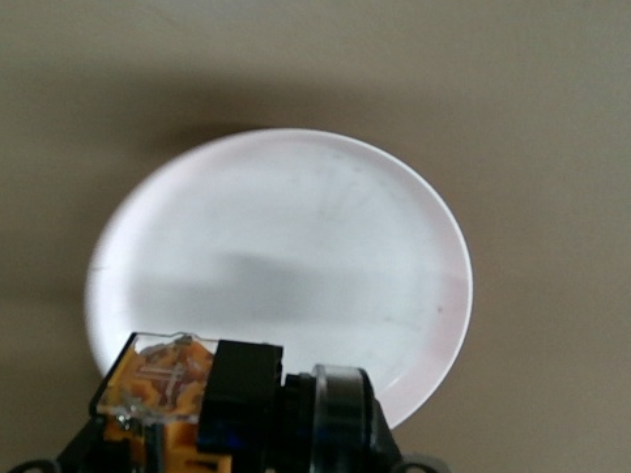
<question>Hey, which is nearer the camera, the plate at x=288, y=248 or the orange switch at x=229, y=425?</question>
<answer>orange switch</answer>
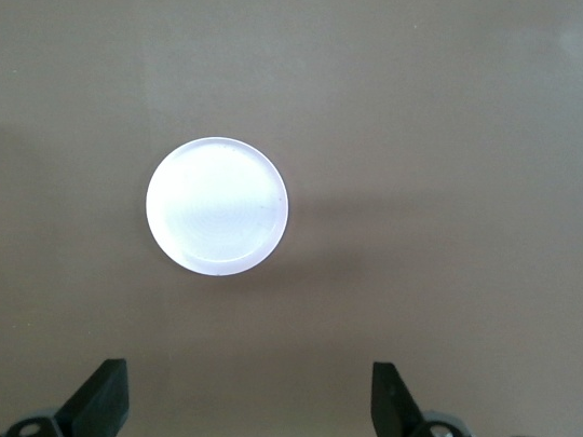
<question>Hey, which is nearer the camera, the point at x=25, y=68 or the point at x=403, y=406?</question>
<answer>point at x=403, y=406</answer>
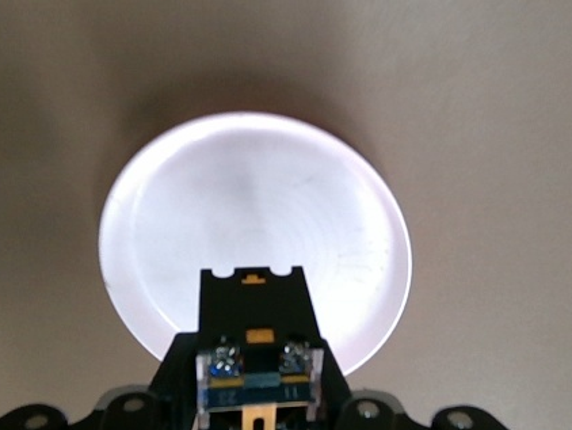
<question>Hey, which is nearer the camera, the plate at x=262, y=209 or the point at x=239, y=6?</question>
<answer>point at x=239, y=6</answer>
